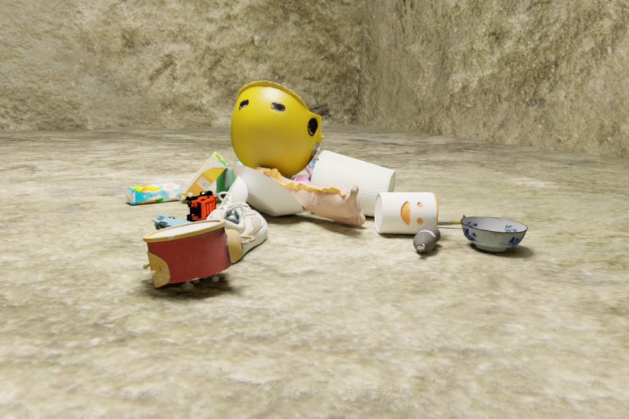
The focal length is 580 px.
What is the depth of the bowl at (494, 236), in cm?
104.2
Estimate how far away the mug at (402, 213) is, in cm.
111.6
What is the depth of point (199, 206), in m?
1.157
